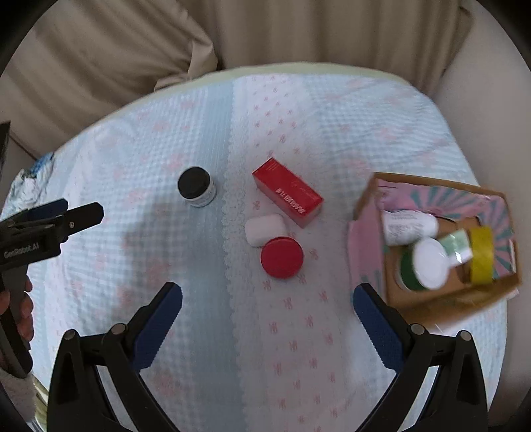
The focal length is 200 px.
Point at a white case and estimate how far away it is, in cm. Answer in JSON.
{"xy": [265, 229], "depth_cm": 28.5}
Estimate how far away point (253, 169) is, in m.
0.33
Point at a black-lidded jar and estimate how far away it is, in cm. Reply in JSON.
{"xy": [196, 186], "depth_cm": 28.6}
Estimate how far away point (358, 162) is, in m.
0.31
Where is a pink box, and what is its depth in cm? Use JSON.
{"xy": [365, 246], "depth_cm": 22.0}
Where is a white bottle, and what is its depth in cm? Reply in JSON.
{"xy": [410, 226], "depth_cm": 21.8}
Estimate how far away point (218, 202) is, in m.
0.32
